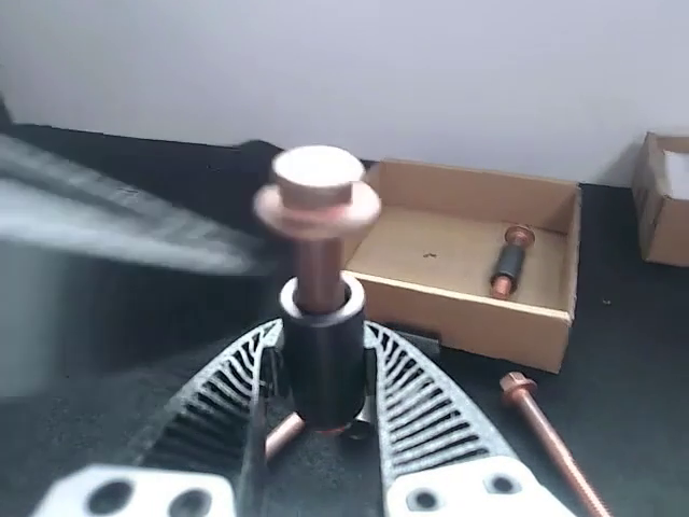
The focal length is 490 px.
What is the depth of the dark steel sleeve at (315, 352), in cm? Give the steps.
Physical span ≈ 2.0 cm
Opposite edges: (282, 354), (364, 351)
Span in pixels = √((364 - 282)² + (354 - 351)²) = 82 px
Depth = focal length · physical span / span in pixels = 490 · 2.0 / 82 = 12.0 cm
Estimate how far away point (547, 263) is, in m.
0.363
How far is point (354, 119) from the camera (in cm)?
49.9
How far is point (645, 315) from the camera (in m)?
0.312
